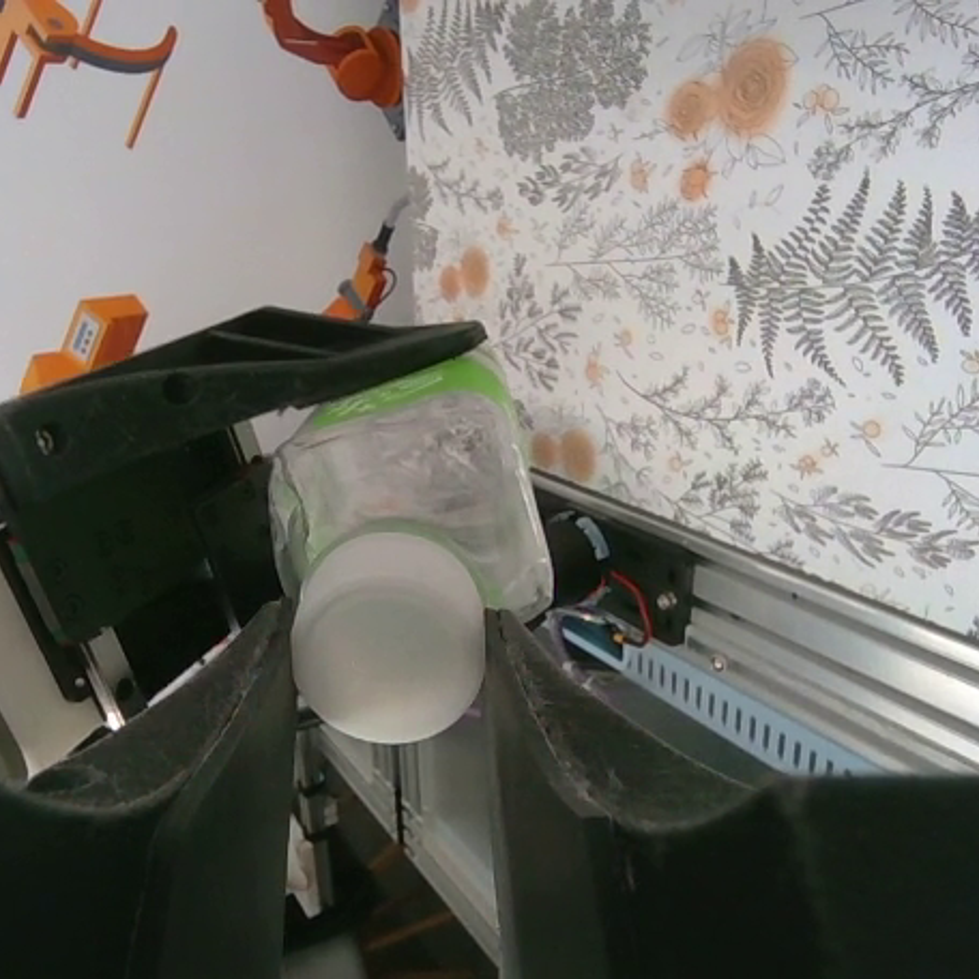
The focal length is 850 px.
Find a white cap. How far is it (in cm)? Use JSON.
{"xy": [383, 612], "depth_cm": 13.0}
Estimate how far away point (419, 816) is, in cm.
104.6
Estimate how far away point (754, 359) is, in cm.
47.2
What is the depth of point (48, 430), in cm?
19.1
